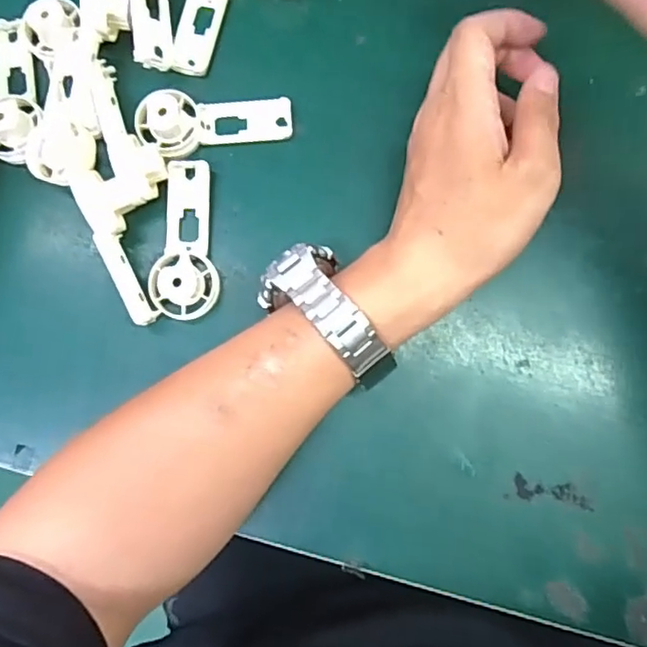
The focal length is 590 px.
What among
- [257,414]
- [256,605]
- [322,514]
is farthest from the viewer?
[256,605]

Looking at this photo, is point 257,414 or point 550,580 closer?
point 257,414

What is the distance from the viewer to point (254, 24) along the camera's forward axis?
36.7cm

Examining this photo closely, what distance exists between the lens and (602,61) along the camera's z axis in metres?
0.360

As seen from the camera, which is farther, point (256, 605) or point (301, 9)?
point (256, 605)

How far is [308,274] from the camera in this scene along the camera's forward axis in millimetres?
302

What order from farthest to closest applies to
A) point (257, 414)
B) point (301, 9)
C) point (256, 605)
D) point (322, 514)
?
point (256, 605), point (301, 9), point (322, 514), point (257, 414)

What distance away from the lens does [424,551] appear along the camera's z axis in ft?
1.118

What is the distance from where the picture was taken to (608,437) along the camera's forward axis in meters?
0.345

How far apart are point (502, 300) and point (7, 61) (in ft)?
1.132

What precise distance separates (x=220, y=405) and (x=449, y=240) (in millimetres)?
136

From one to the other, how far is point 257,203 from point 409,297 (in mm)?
123

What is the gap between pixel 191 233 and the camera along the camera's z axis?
35.3 cm

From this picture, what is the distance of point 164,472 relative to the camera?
0.279m

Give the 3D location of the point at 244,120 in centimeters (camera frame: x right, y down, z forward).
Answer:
(-4.9, -12.6, 35.9)

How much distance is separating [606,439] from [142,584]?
0.257 m

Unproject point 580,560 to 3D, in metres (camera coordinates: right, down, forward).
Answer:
(0.138, 0.127, 0.337)

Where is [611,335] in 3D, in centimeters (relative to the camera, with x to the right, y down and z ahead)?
(16.3, 0.6, 34.7)

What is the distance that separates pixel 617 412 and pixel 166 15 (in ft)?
1.155

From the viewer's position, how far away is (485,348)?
34.8 centimetres

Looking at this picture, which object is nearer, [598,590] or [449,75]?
[449,75]

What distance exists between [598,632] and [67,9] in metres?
0.469

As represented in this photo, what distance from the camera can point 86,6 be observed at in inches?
13.10
